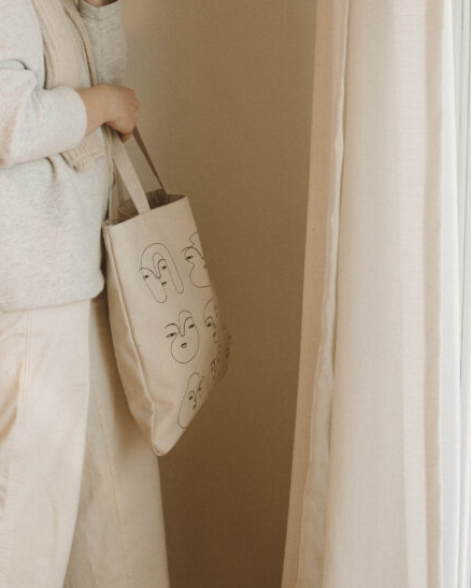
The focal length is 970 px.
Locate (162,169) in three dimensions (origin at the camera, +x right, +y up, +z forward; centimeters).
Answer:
(-15, 25, 195)

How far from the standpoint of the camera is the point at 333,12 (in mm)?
1368

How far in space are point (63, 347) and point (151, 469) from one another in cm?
36

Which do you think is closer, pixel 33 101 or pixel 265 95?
pixel 33 101

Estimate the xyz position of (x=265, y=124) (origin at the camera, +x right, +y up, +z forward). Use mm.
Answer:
(60, 343, 1937)

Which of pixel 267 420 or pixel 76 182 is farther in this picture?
pixel 267 420

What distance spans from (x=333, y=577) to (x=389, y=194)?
1.63 feet

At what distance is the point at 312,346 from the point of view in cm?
146

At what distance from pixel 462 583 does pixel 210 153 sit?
0.95m

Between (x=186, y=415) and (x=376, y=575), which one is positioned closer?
(x=376, y=575)

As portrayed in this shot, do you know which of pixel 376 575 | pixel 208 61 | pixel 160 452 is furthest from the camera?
pixel 208 61

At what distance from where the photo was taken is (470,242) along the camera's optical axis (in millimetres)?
1389

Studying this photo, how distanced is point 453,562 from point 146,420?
53cm

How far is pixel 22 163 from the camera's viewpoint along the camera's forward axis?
4.59ft

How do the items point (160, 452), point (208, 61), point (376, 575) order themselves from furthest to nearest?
point (208, 61), point (160, 452), point (376, 575)

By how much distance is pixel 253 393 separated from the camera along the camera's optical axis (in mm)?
2011

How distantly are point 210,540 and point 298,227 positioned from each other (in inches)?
26.6

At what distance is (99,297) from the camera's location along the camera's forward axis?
1648 millimetres

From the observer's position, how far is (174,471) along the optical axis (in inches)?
79.5

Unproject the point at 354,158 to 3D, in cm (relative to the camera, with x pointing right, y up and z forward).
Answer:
(15, 17, 123)

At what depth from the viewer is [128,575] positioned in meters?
1.71

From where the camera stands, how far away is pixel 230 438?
2.02 meters

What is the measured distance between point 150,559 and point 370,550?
0.58m
